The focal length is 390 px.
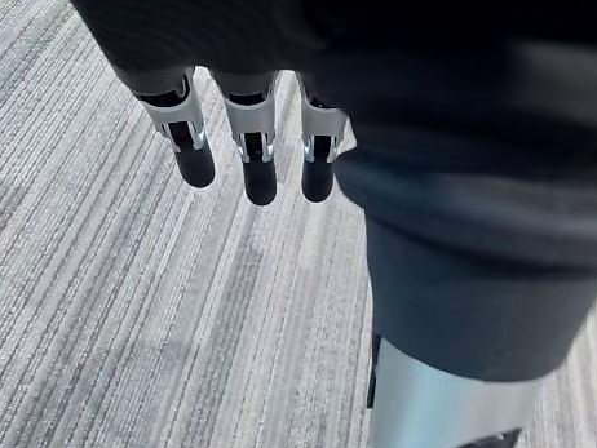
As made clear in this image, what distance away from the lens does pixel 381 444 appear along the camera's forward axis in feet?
0.290

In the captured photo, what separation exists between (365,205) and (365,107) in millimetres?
15

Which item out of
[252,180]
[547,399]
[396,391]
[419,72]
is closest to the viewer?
[419,72]

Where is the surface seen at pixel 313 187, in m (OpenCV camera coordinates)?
(0.007, -0.016, 0.182)

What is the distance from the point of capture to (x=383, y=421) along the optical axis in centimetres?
8.6

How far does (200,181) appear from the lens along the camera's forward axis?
18.3cm

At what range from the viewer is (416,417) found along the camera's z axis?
3.02 inches

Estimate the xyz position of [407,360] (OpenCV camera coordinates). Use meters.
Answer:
(0.020, 0.025, 0.069)

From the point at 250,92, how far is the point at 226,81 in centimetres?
1.7

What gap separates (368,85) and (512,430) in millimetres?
75

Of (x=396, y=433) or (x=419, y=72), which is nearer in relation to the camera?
(x=419, y=72)

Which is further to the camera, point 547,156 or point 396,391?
point 396,391

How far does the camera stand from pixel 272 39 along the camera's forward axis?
6.8 cm

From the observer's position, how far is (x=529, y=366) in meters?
0.063

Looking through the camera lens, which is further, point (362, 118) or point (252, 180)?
point (252, 180)

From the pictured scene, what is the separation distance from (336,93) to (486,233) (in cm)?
3.0

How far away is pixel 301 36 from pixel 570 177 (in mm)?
45

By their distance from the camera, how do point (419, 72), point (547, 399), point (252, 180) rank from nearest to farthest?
1. point (419, 72)
2. point (252, 180)
3. point (547, 399)

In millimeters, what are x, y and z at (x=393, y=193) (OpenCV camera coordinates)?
(14, -4, 55)

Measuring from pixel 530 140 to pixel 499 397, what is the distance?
0.152ft

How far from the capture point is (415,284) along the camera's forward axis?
2.34 inches

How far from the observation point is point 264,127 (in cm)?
15.2

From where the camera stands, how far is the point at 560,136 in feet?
0.154
